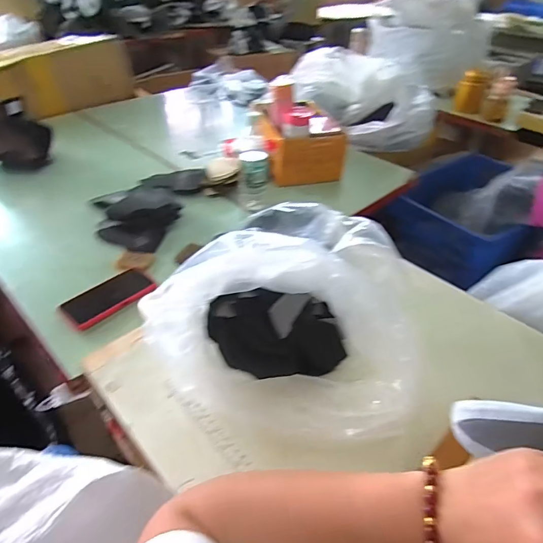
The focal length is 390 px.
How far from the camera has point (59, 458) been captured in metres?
0.445

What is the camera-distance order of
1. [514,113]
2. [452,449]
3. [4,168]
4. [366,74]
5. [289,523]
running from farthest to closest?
[514,113]
[366,74]
[4,168]
[452,449]
[289,523]

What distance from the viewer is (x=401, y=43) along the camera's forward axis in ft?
6.159

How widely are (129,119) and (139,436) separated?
1450 millimetres

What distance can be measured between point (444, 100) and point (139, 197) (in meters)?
1.587

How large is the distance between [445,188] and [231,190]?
0.993 metres

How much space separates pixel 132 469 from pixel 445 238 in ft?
3.772

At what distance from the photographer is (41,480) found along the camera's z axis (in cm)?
43.4

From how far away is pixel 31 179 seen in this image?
1087 mm

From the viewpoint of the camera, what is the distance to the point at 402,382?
1.469 feet

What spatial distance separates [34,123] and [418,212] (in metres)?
1.196

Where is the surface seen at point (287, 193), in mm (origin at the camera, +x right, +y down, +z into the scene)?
(46, -227, 1139)

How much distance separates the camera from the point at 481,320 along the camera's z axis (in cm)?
61.0

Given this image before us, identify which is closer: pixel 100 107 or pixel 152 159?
pixel 152 159

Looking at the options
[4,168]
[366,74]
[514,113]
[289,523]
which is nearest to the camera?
[289,523]

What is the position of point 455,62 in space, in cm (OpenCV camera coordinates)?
(83.0, -94.2, 177.4)

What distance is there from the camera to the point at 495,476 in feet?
0.849

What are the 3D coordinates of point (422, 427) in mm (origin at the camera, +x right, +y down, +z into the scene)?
(176, 181, 458)

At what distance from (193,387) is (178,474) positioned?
0.094 meters

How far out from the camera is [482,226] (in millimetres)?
1362

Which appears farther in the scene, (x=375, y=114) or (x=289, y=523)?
(x=375, y=114)

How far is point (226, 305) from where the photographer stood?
534 millimetres
